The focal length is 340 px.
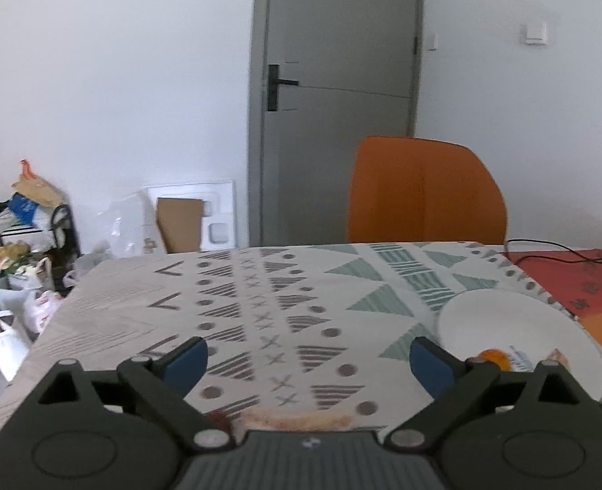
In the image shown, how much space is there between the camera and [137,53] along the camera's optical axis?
1303 millimetres

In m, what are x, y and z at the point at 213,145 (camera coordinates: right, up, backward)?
(-0.437, 0.495, -1.576)

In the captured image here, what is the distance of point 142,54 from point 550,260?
5.840ft

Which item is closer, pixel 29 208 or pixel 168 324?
pixel 168 324

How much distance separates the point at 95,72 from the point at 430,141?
1.57 metres

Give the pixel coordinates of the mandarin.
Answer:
[496, 359]

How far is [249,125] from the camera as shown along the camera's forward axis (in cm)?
156.0

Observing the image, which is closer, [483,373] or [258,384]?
[483,373]

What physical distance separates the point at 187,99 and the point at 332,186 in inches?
34.65

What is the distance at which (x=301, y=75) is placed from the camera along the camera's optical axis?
1504 millimetres

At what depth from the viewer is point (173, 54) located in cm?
134.6

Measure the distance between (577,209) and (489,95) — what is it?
603 mm

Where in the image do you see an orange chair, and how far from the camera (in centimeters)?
[426, 191], 83.2 centimeters

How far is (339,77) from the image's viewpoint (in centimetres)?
153.8

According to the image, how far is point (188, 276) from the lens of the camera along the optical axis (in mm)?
440

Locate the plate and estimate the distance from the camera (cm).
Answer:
(516,321), 33.8 cm

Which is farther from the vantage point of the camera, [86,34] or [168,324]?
[86,34]

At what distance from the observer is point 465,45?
1.17 meters

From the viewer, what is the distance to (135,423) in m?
0.06

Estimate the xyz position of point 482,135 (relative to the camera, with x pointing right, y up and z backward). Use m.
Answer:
(0.741, 0.462, -1.184)
